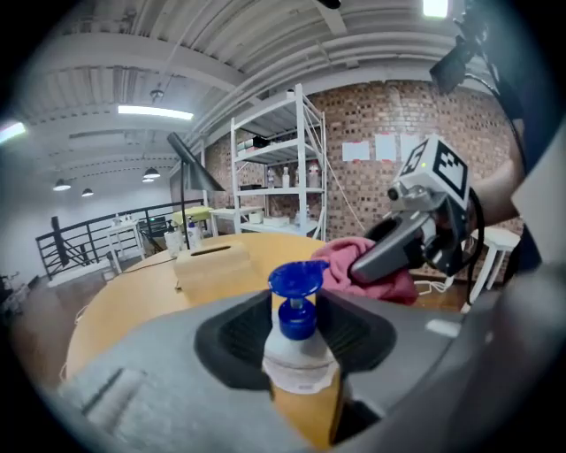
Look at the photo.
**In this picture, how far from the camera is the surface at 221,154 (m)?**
around 2.57 m

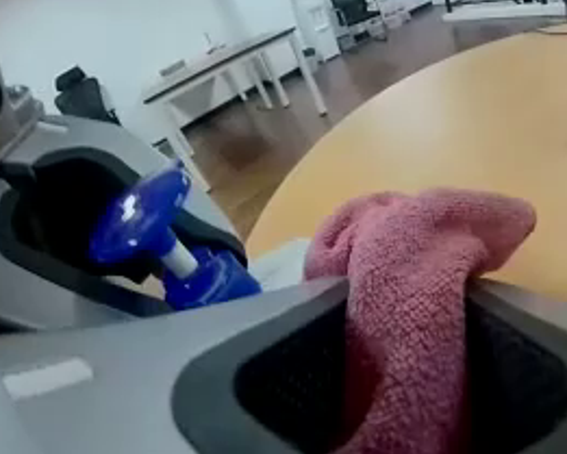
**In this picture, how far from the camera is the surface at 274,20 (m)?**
around 3.28 m

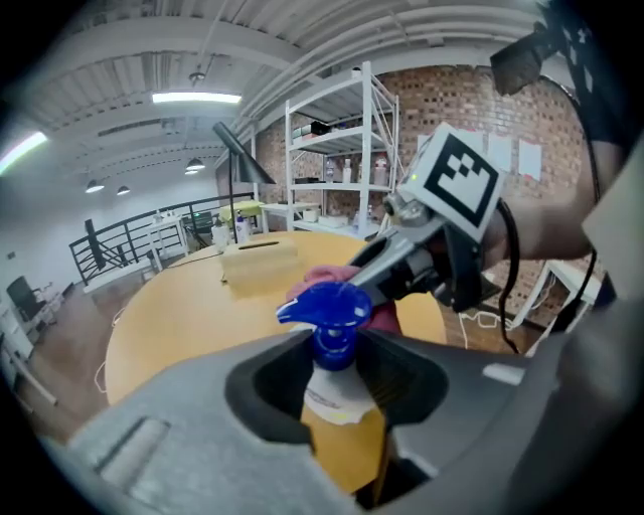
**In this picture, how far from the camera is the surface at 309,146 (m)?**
around 1.30 m

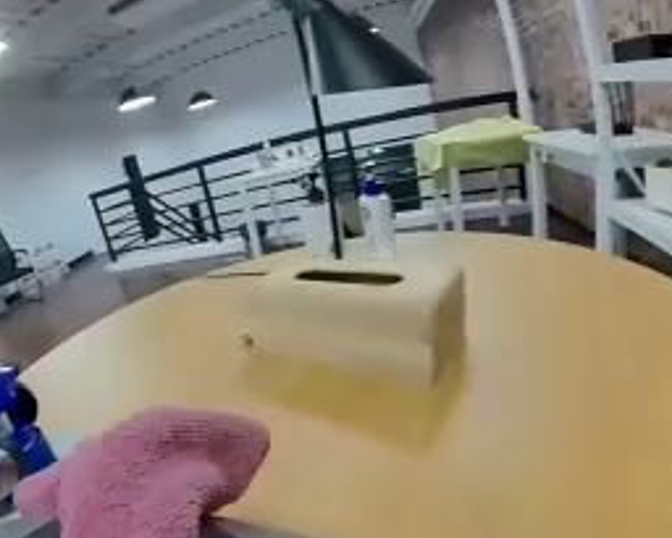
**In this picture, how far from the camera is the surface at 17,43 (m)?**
around 2.82 m

